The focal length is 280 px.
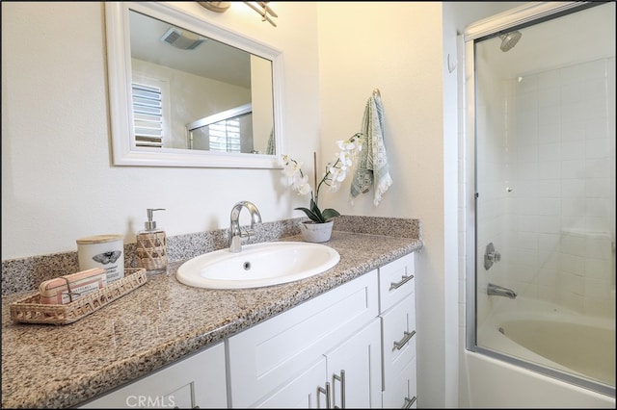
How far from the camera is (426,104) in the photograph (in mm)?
1092

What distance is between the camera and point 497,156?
4.79ft

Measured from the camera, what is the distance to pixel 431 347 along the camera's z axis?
3.72ft

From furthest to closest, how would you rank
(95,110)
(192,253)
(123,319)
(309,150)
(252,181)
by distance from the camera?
(309,150)
(252,181)
(192,253)
(95,110)
(123,319)

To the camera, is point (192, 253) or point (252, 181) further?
point (252, 181)

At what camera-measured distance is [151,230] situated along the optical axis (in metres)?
0.75

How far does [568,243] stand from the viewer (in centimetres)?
149

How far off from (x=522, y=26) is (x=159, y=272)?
63.5 inches

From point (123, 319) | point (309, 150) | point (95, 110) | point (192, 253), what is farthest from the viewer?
point (309, 150)

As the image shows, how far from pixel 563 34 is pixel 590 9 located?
155mm

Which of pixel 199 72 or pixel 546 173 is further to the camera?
pixel 546 173

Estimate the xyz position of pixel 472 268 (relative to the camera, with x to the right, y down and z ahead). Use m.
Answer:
(0.72, 0.28, 1.24)

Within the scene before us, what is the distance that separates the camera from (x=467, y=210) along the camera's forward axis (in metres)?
1.21

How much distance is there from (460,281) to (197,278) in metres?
1.08

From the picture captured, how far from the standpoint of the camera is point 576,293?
1.48m

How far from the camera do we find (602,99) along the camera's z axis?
4.63 ft

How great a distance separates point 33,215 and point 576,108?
2239mm

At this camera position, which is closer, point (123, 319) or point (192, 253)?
point (123, 319)

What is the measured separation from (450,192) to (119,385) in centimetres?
116

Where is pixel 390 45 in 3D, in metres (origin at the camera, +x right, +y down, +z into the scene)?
(0.34, -0.65, 1.15)

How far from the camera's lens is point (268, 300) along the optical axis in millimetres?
562

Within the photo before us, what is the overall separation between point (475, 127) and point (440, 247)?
1.86 feet

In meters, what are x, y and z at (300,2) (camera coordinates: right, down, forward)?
(-0.02, -0.46, 0.63)
